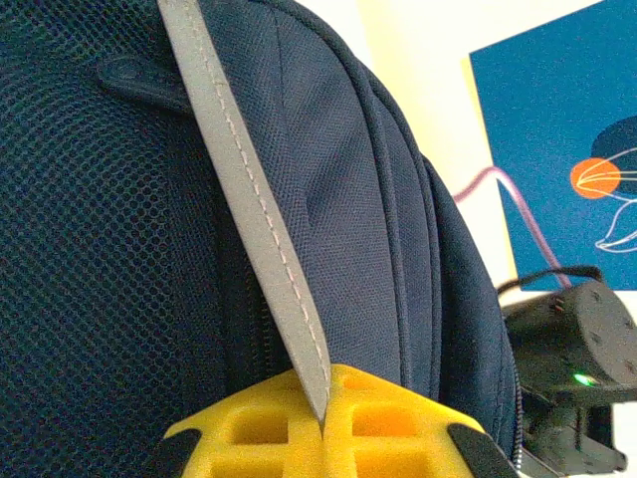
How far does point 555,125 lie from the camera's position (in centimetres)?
57.3

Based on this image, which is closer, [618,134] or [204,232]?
[204,232]

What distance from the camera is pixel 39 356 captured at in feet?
0.26

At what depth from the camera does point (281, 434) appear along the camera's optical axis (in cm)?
7.0

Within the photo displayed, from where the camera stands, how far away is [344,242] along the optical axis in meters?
0.10

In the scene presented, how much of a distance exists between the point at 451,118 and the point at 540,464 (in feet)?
1.75

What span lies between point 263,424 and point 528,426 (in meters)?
0.26

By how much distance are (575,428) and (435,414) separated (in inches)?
10.23

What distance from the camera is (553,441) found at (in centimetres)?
25.6

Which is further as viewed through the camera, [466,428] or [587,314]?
[587,314]

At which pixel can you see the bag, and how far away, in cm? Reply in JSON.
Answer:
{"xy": [110, 229], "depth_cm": 8.5}

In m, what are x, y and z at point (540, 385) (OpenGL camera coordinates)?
(0.126, -0.084, -0.221)

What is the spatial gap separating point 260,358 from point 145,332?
0.085ft

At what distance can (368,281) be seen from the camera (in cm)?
10.9

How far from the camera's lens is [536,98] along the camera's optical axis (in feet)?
1.87

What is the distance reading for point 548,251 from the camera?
650 mm

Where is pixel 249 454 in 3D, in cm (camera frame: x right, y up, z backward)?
(-1.1, -3.3, -5.9)
